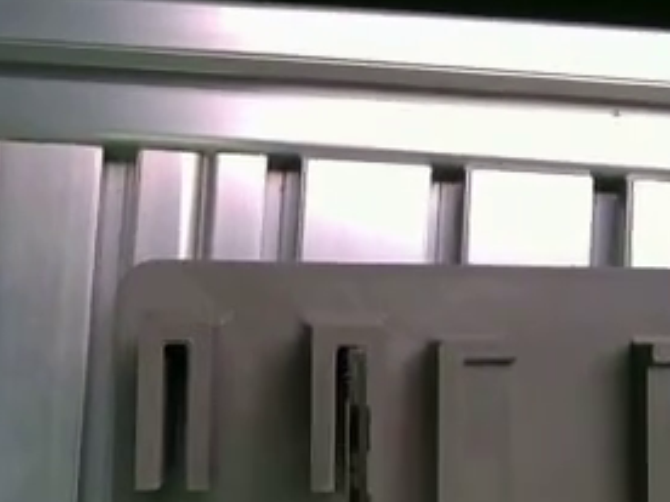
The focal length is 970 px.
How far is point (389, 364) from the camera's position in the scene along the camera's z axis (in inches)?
8.71

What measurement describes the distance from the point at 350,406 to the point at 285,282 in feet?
0.123

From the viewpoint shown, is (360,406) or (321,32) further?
(321,32)

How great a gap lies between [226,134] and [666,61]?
0.108m

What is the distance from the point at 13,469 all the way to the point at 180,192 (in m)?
0.076

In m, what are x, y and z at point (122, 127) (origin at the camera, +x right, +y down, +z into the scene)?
(-0.051, -0.029, 0.229)

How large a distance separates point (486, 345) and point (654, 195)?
0.198ft

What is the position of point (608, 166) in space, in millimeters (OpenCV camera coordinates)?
(66, -20, 236)

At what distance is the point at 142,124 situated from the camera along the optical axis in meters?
0.229

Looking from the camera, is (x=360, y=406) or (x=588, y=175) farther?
(x=588, y=175)

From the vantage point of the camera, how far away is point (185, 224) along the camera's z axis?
0.747 ft

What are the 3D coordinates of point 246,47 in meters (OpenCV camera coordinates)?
(-0.021, -0.049, 0.231)

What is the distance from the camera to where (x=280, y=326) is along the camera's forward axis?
0.222 meters

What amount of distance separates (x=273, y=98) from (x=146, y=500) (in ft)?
0.325

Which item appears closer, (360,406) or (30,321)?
(360,406)

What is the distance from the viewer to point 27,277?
22.4 centimetres

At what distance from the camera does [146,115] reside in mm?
229

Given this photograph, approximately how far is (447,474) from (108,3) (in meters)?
0.135

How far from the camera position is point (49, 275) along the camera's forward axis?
0.224 metres

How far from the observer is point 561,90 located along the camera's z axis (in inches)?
9.36

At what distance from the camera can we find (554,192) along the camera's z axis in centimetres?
23.5
